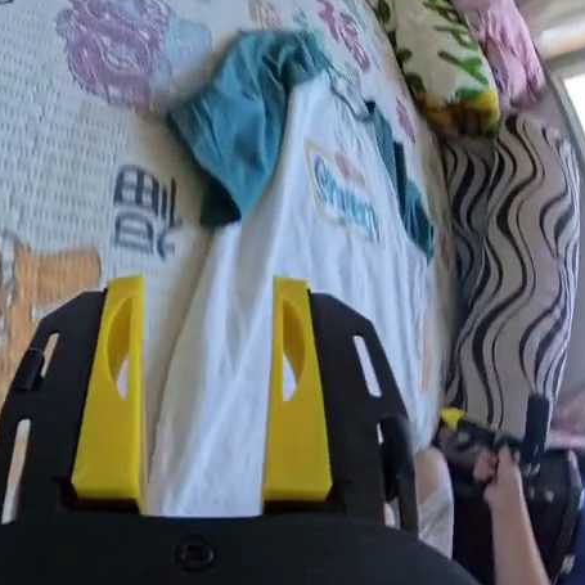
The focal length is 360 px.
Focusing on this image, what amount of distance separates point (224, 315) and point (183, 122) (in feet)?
0.557

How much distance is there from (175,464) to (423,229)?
64.8 centimetres

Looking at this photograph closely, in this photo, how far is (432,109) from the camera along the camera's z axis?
1023 mm

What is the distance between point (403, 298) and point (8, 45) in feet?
2.021

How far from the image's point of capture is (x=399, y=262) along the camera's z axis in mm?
613

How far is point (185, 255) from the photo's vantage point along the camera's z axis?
275 mm

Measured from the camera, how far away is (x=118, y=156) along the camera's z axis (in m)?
0.235

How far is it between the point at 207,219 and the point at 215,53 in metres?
0.195

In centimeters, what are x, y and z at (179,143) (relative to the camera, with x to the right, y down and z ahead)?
(-9.2, -12.7, 27.9)

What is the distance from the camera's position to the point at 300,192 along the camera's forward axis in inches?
16.02

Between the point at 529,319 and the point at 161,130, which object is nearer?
the point at 161,130

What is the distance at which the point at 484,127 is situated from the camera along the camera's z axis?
3.574ft

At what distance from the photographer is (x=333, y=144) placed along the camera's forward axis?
1.595 feet

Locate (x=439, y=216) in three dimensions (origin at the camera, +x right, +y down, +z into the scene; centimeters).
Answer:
(41.1, -20.0, 96.3)

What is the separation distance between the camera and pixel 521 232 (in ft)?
2.739

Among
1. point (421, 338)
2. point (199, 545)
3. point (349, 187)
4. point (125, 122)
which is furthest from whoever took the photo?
point (421, 338)

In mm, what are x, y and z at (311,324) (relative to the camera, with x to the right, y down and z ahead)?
(5, 9, 101)

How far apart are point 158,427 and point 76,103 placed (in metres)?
0.249

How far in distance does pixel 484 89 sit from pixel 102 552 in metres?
1.274

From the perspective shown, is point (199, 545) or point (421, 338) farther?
point (421, 338)

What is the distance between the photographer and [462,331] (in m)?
0.892

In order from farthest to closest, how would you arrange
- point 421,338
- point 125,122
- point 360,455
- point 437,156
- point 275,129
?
point 437,156 → point 421,338 → point 275,129 → point 125,122 → point 360,455

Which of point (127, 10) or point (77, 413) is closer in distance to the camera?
point (77, 413)
